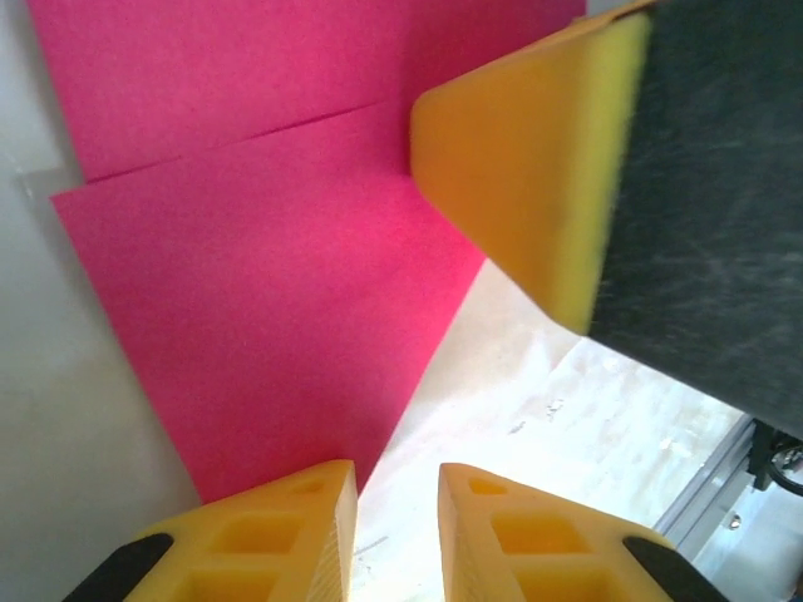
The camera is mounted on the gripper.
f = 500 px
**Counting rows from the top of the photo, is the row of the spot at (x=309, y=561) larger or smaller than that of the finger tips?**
Larger

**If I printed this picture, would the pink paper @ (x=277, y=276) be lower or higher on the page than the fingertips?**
Higher

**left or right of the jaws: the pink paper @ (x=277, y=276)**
Left

